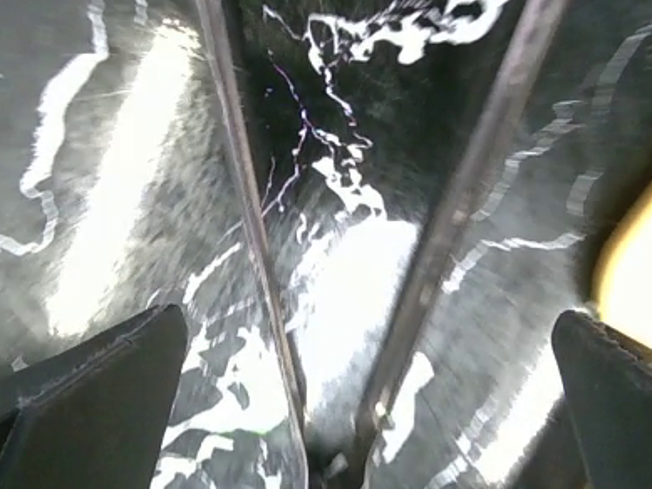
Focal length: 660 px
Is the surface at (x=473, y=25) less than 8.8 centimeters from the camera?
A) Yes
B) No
B) No

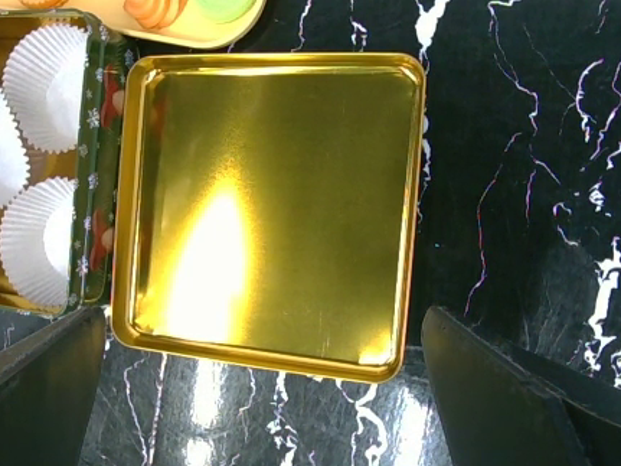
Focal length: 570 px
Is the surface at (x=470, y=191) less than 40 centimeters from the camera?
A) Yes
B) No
A) Yes

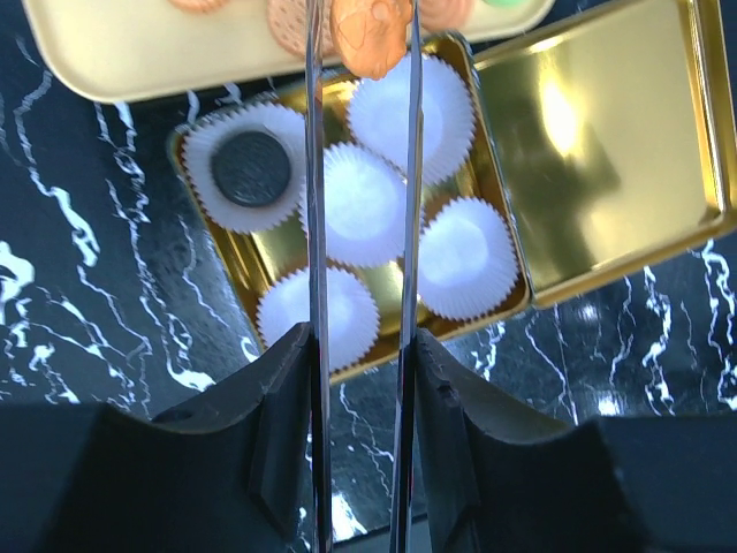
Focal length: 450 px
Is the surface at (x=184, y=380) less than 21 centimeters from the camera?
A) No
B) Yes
A) No

